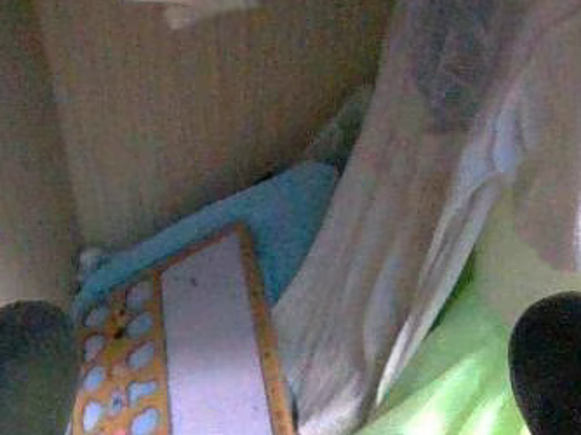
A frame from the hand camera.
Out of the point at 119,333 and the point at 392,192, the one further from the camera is the point at 119,333.
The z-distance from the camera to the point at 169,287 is 65.0 centimeters.
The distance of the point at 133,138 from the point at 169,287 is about 15.6 centimeters.
